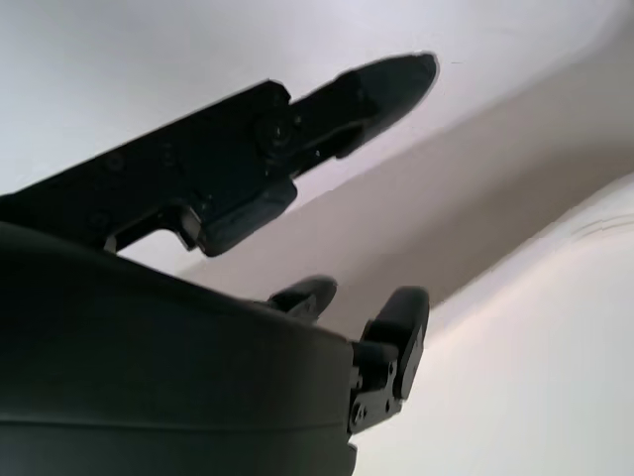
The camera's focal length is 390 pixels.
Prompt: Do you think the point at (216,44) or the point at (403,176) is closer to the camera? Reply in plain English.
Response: Of the point at (403,176) and the point at (216,44), the one nearer the lens is the point at (216,44).

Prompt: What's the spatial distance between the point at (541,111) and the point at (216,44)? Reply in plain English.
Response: The distance of the point at (541,111) from the point at (216,44) is about 25.1 inches.

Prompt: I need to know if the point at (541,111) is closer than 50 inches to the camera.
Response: Yes.

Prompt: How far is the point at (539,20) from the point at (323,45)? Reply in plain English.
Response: The distance from the point at (539,20) to the point at (323,45) is 14.2 inches.

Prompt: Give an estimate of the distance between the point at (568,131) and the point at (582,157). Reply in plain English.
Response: In the real scene, the point at (568,131) and the point at (582,157) are separated by 2.2 inches, point to point.

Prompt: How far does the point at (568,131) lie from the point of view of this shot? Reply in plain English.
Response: The camera is separated from the point at (568,131) by 28.5 inches.

